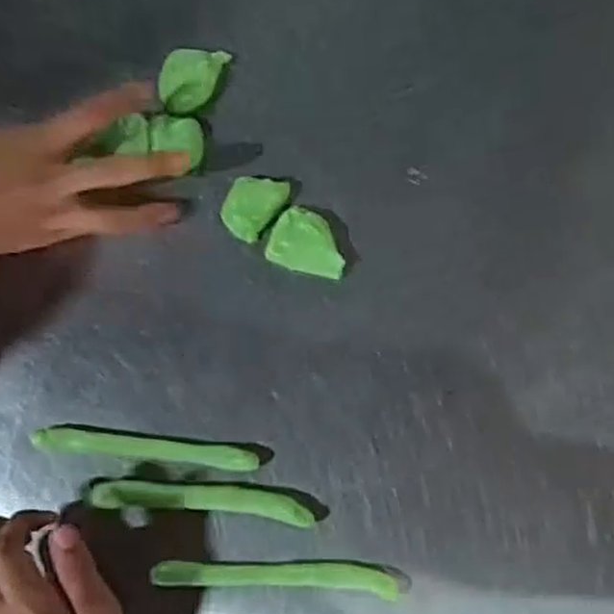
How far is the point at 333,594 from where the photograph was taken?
46.9 centimetres

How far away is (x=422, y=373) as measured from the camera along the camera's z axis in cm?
49.6

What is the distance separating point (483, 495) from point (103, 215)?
316 millimetres

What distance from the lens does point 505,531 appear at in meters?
0.477

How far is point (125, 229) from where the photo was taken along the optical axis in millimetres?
492

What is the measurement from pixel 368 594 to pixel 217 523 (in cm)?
11.0

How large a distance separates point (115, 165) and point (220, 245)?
0.090 m

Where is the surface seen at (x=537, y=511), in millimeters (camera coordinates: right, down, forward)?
(153, 136, 478)

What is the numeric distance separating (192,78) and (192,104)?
19 millimetres

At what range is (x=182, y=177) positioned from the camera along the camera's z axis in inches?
19.78

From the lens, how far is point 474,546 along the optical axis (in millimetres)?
476

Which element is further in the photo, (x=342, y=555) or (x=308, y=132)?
(x=308, y=132)

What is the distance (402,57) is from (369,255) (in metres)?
0.146

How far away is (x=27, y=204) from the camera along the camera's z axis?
0.451 meters

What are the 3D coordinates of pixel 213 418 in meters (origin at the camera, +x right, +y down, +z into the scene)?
(-0.064, 0.076, 0.492)

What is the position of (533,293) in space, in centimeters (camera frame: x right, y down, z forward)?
(15.8, -1.0, 50.2)

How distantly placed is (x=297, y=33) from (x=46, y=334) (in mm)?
284

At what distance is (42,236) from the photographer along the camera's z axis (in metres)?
0.465

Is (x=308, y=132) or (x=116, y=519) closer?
(x=116, y=519)

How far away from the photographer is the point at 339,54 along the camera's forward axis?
1.730ft
